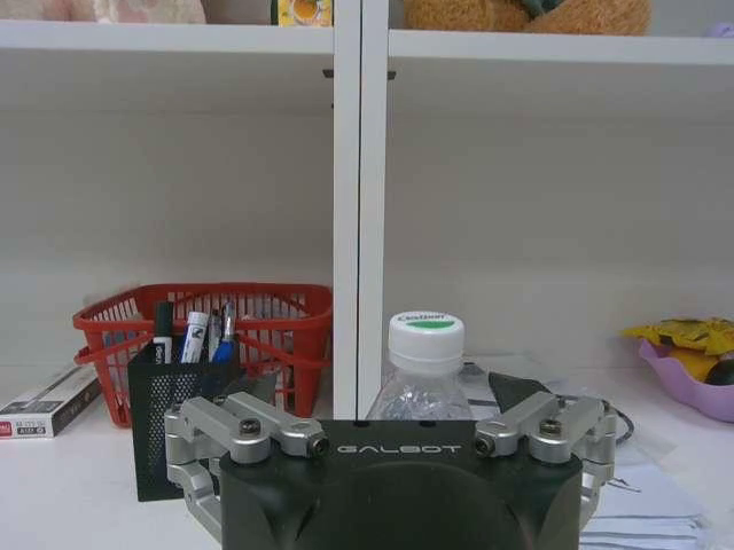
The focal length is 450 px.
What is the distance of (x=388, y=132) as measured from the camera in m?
0.553

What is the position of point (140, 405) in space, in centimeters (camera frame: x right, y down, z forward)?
(-16.0, 9.2, 32.5)

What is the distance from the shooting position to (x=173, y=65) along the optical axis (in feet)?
1.136

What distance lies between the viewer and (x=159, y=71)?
0.361 meters

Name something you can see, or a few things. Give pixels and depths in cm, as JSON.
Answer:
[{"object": "red basket", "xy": [247, 334], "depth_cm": 41.0}]

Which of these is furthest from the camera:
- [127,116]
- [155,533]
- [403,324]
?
[127,116]

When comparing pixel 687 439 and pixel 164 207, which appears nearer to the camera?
pixel 687 439

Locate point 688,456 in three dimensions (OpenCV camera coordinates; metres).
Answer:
(0.299, 0.162, 0.406)

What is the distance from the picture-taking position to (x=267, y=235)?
57.3cm

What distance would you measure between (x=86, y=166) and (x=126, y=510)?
416mm

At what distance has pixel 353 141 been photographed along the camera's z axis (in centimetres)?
32.6

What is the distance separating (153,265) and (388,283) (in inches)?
11.97

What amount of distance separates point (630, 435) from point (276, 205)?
45.2 centimetres

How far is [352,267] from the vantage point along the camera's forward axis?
343 mm

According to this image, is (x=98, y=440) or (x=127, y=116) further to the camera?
(x=127, y=116)

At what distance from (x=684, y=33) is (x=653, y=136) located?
0.125 meters

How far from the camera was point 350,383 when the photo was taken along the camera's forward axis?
1.184ft

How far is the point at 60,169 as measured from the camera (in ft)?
1.807
